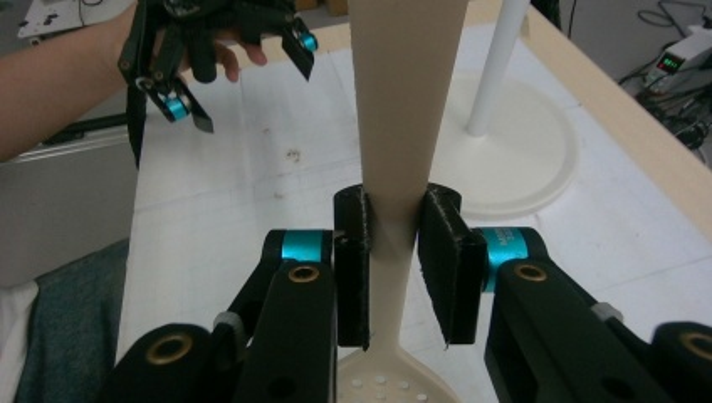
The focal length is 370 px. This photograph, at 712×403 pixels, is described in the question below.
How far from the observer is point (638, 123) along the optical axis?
42.3 cm

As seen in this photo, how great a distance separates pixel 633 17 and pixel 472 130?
1.88 metres

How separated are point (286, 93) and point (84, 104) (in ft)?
0.69

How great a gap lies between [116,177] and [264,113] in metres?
1.06

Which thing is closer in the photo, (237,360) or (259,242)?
(237,360)

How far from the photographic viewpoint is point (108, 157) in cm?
129.1

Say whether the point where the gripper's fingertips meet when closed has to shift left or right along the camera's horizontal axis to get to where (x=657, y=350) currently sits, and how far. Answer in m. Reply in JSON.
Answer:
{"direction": "right", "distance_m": 0.036}

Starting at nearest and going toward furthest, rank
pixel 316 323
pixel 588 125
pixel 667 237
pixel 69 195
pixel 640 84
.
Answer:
pixel 316 323, pixel 667 237, pixel 588 125, pixel 69 195, pixel 640 84

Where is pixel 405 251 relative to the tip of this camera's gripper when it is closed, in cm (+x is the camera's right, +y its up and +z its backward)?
(0.8, -1.1, -1.3)

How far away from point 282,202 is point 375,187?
0.28 meters

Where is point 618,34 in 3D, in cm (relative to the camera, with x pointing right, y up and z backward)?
(116.1, 73.5, -159.6)

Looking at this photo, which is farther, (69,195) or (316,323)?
(69,195)

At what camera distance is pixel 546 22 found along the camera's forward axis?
558 mm

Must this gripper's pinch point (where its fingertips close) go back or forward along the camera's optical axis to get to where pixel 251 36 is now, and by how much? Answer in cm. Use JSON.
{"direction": "forward", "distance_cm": 18.7}

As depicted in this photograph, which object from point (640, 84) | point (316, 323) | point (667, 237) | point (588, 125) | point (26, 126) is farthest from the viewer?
point (640, 84)

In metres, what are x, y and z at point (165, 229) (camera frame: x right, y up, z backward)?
(-0.183, -0.027, -0.350)

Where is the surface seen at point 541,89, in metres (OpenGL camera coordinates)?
(0.225, 0.135, -0.440)

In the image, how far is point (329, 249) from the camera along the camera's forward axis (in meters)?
0.08

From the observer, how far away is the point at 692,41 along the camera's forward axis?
50.33 inches

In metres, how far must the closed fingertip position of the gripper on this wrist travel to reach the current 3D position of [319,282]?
0.05

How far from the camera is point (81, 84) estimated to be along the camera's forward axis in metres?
0.34

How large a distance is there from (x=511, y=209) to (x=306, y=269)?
30.3cm

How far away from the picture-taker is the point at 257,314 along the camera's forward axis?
72 millimetres

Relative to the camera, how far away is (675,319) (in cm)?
27.8

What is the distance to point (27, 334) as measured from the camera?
388 millimetres

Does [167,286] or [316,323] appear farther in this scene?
[167,286]

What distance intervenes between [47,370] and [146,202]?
19.8 centimetres
